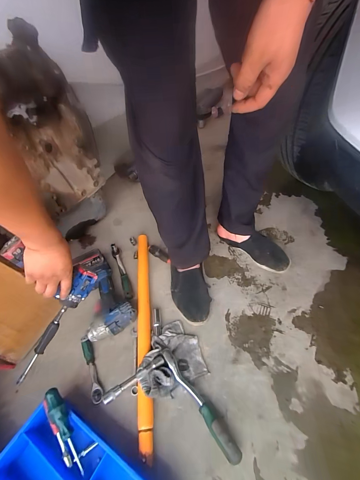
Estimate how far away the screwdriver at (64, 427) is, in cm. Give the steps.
Edges: (56, 388), (81, 474)
Real size parallel to the image plane ≈ 17.8 cm
Apparent size = √((81 − 56)² + (474 − 388)²) = 90 px
Focal length ≈ 230 px
Depth = focal length × real size / apparent size = 230 × 17.8 / 90 = 45.5 cm
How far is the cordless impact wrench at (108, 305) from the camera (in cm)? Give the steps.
Edges: (75, 260), (117, 333)
Real size parallel to the image plane ≈ 24.9 cm
Apparent size = √((117 − 75)² + (333 − 260)²) = 84 px
Depth = focal length × real size / apparent size = 230 × 24.9 / 84 = 68.2 cm
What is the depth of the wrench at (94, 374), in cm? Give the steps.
Edges: (86, 336), (99, 404)
Real size parallel to the image plane ≈ 17.0 cm
Apparent size = √((99 − 86)² + (404 − 336)²) = 69 px
Depth = focal length × real size / apparent size = 230 × 17.0 / 69 = 56.7 cm
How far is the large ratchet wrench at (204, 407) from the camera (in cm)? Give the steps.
Edges: (165, 348), (238, 463)
Real size parallel to the image plane ≈ 29.8 cm
Apparent size = √((238 − 165)² + (463 − 348)²) = 136 px
Depth = focal length × real size / apparent size = 230 × 29.8 / 136 = 50.4 cm
